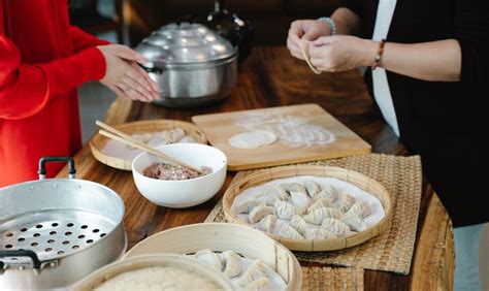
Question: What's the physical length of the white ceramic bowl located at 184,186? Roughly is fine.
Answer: 17 cm.

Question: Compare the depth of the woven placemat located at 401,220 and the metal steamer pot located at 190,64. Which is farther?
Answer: The metal steamer pot.

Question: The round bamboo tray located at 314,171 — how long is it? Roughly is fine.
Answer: 31 cm.

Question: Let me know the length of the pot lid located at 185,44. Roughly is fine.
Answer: 23 cm.

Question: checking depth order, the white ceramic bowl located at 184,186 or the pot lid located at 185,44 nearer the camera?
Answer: The white ceramic bowl.

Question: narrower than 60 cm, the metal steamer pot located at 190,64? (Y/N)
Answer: Y.

